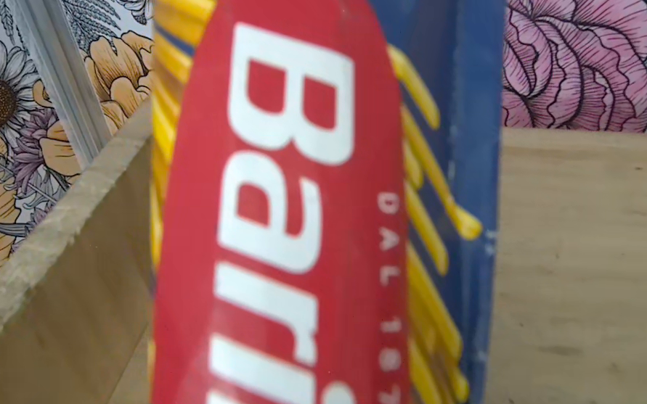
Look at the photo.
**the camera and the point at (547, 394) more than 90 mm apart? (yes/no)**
Yes.

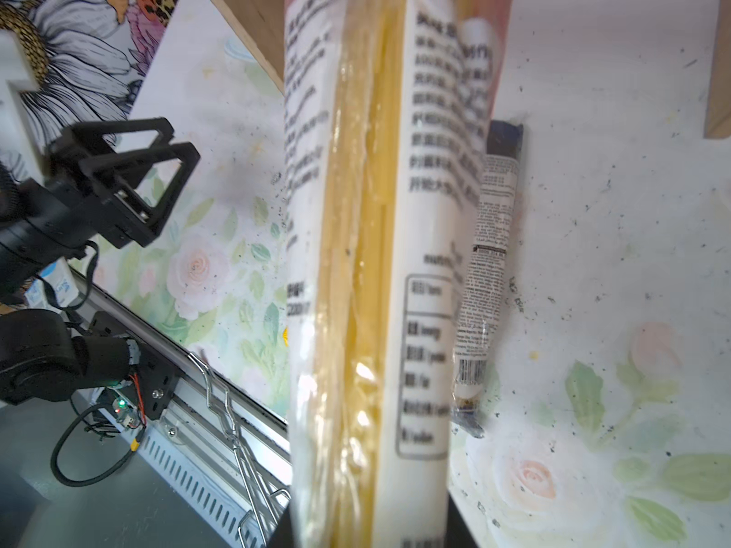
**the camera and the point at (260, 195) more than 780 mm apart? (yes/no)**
No.

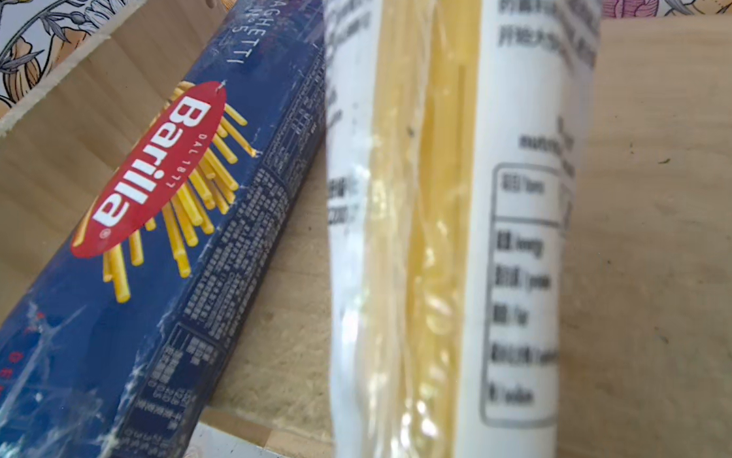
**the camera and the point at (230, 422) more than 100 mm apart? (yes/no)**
Yes.

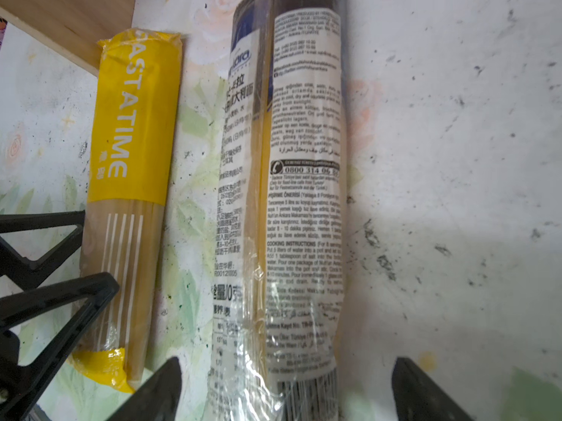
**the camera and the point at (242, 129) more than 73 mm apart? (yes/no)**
Yes.

